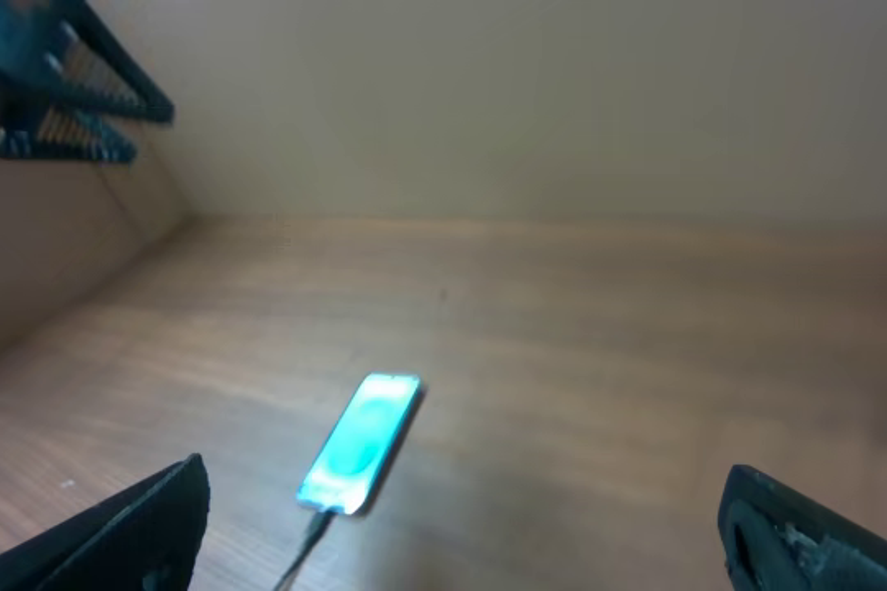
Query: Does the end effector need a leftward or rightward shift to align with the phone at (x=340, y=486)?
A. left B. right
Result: A. left
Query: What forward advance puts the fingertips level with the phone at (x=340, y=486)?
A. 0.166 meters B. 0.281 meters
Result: B. 0.281 meters
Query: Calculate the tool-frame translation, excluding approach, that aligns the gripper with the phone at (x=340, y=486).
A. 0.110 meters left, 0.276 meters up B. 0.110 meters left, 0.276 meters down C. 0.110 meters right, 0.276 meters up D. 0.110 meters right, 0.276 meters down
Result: B. 0.110 meters left, 0.276 meters down
